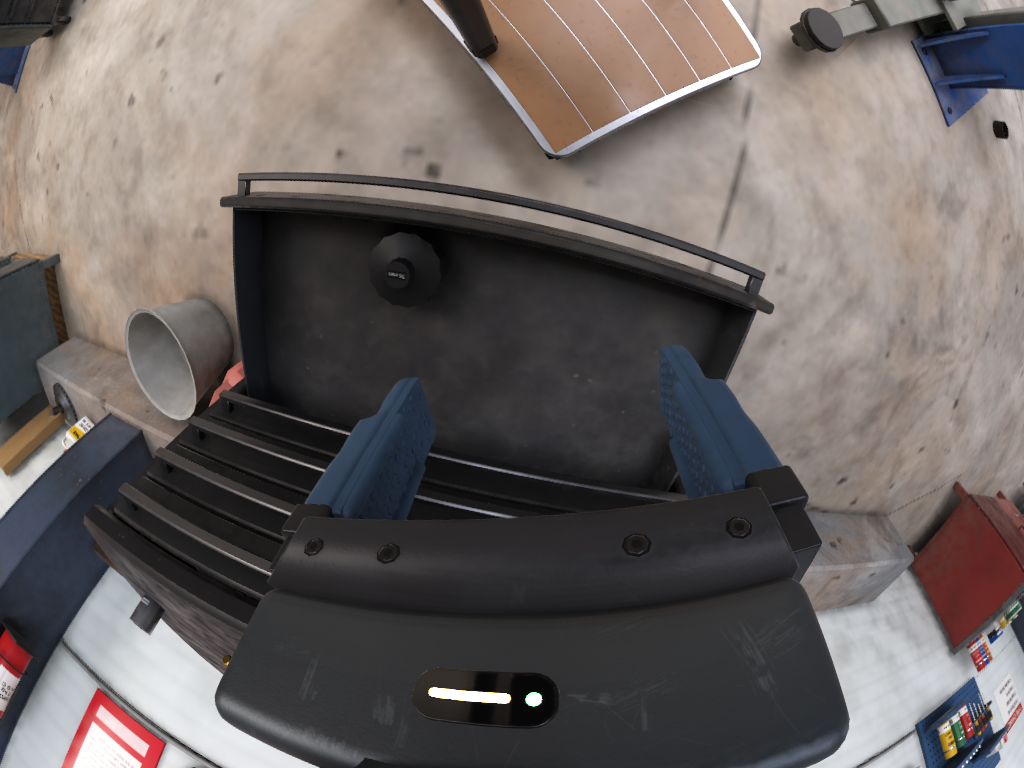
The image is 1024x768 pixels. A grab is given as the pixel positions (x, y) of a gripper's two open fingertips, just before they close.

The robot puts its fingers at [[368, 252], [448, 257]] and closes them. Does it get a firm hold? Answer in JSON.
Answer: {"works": true}

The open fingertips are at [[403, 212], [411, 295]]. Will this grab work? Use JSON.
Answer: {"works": false, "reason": "slips"}

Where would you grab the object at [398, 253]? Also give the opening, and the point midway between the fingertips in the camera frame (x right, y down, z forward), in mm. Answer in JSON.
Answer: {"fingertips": [[379, 238], [437, 296]], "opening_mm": 90, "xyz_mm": [-109, -123, 384]}

